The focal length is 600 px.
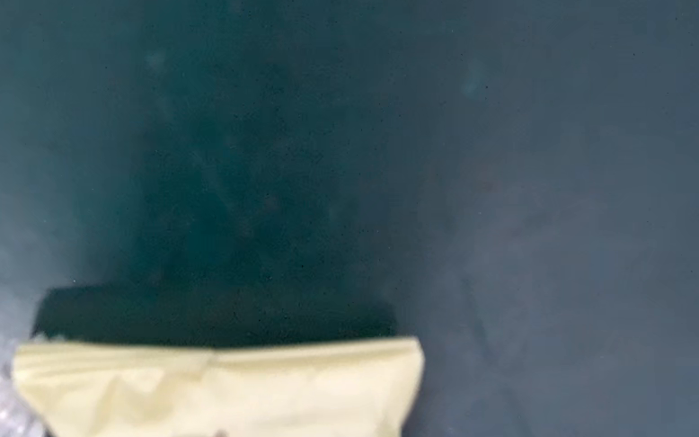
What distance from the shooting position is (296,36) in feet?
0.259

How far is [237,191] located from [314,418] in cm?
3.1

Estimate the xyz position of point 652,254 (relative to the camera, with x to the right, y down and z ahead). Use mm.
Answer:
(42, 4, 102)

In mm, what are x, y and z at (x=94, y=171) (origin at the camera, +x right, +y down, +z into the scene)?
(-35, -6, 78)

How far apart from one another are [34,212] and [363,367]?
0.050m

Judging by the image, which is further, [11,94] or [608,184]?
[608,184]

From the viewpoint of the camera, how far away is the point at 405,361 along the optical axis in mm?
89

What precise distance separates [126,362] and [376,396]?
0.034 meters

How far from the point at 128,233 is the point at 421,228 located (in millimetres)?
42

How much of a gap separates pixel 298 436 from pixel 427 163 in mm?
39

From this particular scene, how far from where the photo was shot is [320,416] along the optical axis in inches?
3.36

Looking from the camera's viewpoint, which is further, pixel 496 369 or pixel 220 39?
pixel 496 369

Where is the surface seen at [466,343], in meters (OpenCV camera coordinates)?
(0.016, 0.017, 0.100)

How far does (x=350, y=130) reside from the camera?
0.085m

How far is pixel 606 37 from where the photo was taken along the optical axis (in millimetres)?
89

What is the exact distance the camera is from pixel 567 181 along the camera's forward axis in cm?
9.5

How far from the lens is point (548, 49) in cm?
8.8

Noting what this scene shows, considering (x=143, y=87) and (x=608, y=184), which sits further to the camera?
(x=608, y=184)

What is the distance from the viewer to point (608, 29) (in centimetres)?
8.9

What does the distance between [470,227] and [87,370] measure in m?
0.057

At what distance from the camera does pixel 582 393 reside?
0.108 meters
